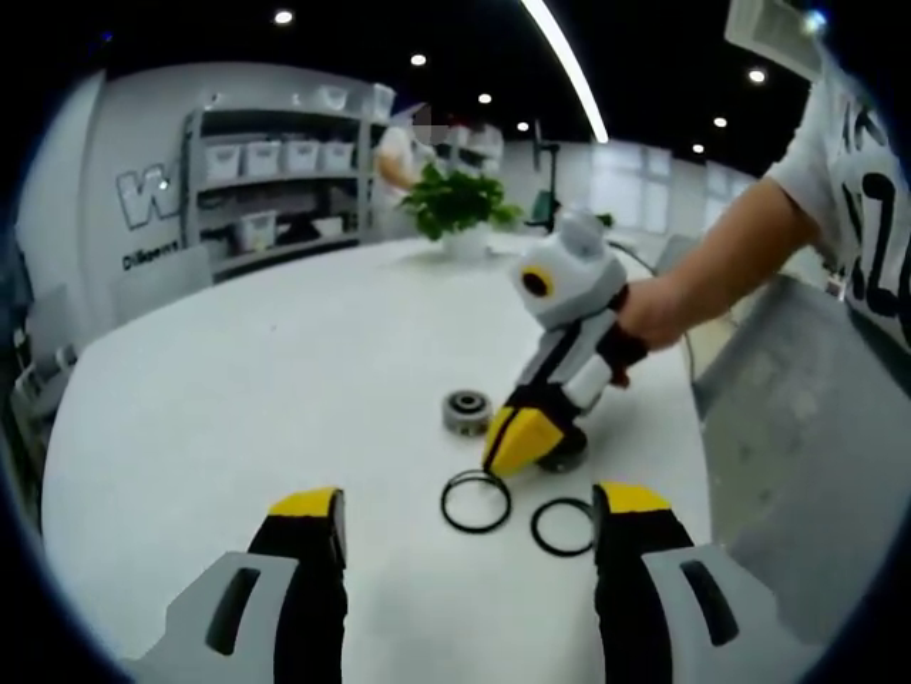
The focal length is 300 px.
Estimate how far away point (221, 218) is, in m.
1.66
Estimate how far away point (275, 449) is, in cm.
20.2
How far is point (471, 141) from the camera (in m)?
3.47
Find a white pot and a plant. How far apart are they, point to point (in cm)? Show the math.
White pot: pixel (466, 245), depth ~ 87.8 cm
Plant: pixel (453, 203), depth ~ 78.7 cm
Difference across the image ~ 10.8 cm
Depth difference = 87.8 - 78.7 = 9.1 cm
Total distance = sqrt(difference across the image**2 + depth difference**2) = sqrt(10.8**2 + 9.1**2) = 14.1 cm
